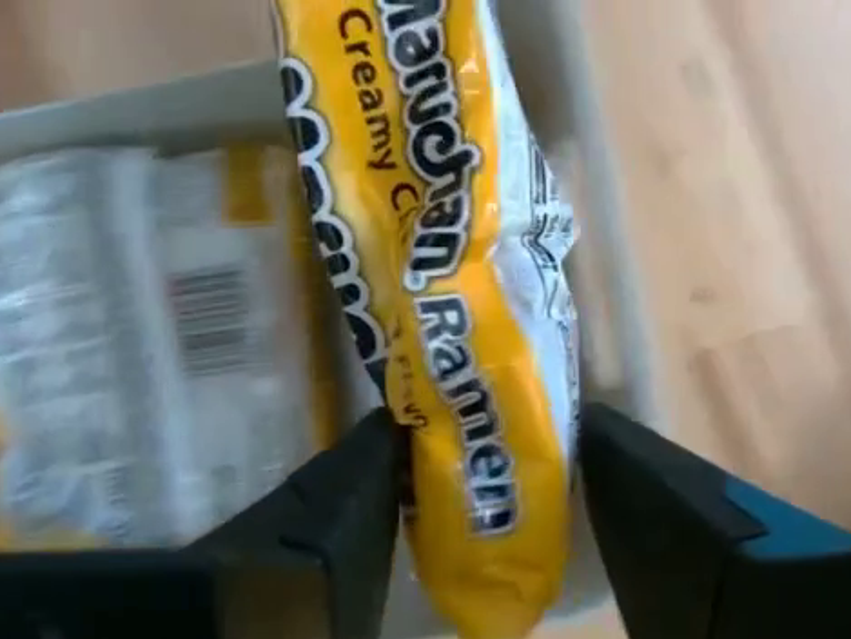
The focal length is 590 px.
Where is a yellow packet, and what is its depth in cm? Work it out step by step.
Pixel: (441, 220)
Opposite edges: (355, 335), (561, 272)
Size in the image = sqrt((561 - 355)^2 + (335 - 272)^2) = 215 px
True size ≈ 3.6 cm
Distance = focal length * true size / size in the image = 590 * 3.6 / 215 = 9.9 cm
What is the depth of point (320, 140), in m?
0.10
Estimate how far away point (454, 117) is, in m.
0.10
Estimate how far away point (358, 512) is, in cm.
6.9
